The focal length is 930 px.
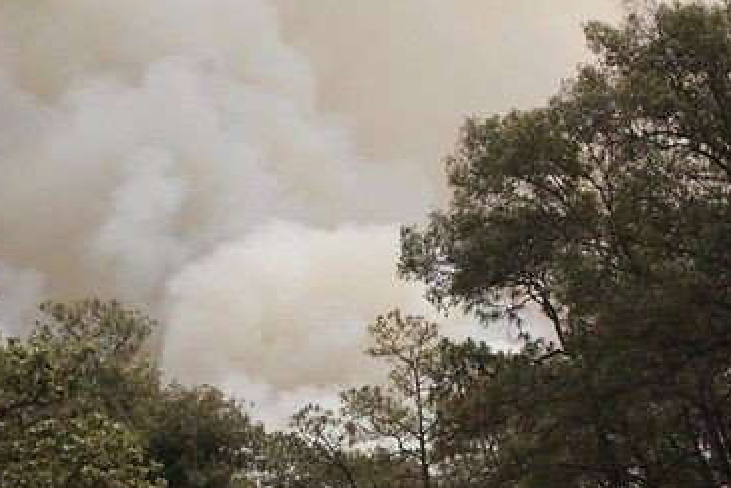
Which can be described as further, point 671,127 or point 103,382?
point 103,382

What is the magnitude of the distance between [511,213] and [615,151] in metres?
3.83

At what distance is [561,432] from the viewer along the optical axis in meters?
30.1

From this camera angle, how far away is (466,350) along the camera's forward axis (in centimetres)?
3093

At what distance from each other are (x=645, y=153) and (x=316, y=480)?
33208 mm

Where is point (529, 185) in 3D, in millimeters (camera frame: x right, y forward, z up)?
(4810, 29918, 1690)

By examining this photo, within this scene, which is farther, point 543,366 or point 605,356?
point 543,366

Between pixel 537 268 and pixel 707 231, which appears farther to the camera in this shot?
pixel 537 268

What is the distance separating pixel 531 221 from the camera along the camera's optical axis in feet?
95.7

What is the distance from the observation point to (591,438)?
108ft

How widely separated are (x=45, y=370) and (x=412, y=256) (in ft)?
47.0

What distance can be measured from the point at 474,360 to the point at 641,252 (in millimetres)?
7569

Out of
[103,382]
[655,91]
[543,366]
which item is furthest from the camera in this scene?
[103,382]

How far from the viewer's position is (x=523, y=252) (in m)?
29.0

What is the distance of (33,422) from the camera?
847 inches

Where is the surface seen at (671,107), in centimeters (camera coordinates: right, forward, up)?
(717, 2446, 319)

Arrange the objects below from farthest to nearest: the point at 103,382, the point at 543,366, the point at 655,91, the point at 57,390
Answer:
the point at 103,382
the point at 543,366
the point at 655,91
the point at 57,390

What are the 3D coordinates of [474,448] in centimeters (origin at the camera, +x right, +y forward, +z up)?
(364, 3246, -706)

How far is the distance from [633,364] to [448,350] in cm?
820

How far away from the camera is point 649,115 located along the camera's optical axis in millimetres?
24873

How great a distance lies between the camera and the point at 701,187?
84.9 feet

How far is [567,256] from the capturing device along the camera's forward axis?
26.1 meters

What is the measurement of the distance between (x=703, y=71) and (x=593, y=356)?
7456mm
